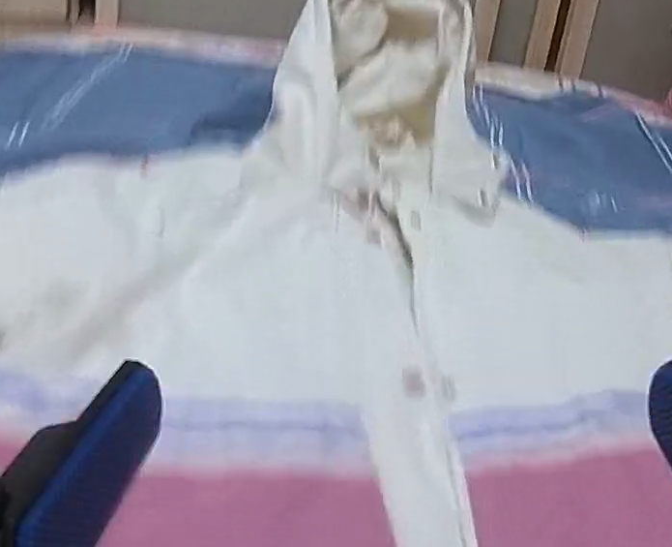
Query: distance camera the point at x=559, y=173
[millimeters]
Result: Measured from the camera, the point at x=559, y=173 is 719 mm away.
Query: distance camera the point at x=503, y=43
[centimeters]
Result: The point at x=503, y=43 has a depth from the camera of 117.0 cm.
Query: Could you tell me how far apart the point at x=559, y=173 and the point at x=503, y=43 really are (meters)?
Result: As the crow flies, the point at x=559, y=173 to the point at x=503, y=43 is 0.585 m.
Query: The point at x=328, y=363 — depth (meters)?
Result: From the viewpoint of this photo, the point at x=328, y=363 is 0.382 m away.
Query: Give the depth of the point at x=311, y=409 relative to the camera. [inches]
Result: The point at x=311, y=409 lies at roughly 13.4 in from the camera.
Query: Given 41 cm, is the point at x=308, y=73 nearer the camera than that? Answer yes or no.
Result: no
